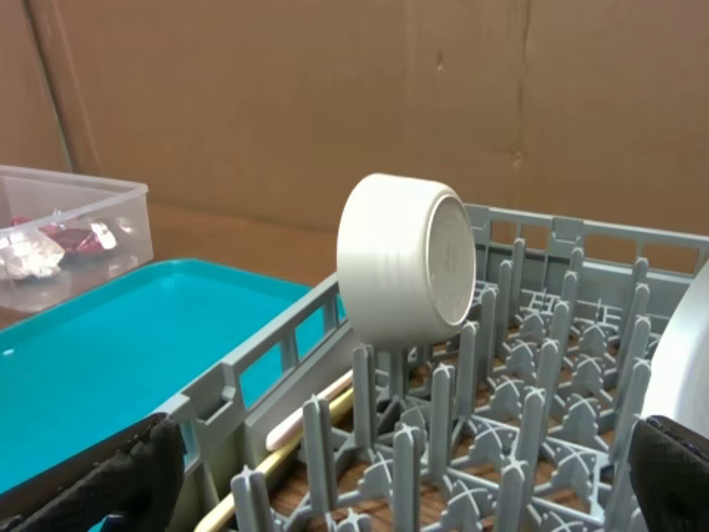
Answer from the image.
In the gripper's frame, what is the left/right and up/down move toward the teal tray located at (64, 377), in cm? 29.3 cm left, then 18.5 cm down
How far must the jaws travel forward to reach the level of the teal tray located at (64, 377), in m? around 0.254 m
